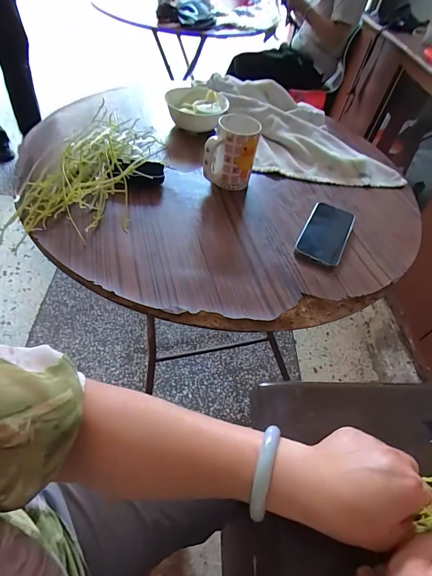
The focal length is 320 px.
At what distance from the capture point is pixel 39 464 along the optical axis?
233 mm

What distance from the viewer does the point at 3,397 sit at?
225mm

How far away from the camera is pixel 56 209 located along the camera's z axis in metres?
0.53

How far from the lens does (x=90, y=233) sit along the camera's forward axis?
0.55 meters

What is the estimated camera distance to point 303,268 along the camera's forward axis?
54.6 cm

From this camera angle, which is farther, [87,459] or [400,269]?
[400,269]

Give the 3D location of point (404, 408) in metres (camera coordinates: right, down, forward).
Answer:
(0.219, 0.140, 0.370)

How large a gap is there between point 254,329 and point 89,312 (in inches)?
39.59

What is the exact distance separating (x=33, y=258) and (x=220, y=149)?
4.030 ft

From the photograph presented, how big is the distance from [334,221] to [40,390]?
558 mm

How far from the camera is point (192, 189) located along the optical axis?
62.6 cm

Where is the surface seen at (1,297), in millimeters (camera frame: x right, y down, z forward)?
(-869, 37, 1291)

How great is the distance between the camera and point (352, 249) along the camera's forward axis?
60.2 cm

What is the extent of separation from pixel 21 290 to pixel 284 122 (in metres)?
1.18

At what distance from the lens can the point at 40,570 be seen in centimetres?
26.4

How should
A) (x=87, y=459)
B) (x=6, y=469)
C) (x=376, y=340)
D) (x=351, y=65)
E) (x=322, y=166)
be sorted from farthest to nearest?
(x=351, y=65), (x=376, y=340), (x=322, y=166), (x=87, y=459), (x=6, y=469)

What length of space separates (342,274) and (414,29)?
6.613 feet

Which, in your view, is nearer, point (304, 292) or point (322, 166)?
point (304, 292)

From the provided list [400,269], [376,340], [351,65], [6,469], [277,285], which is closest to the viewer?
[6,469]

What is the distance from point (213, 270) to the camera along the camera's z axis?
503 millimetres

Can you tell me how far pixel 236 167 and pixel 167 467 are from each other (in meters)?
0.53

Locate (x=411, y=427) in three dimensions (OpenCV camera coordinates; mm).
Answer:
(220, 157, 357)

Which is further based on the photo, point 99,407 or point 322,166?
point 322,166
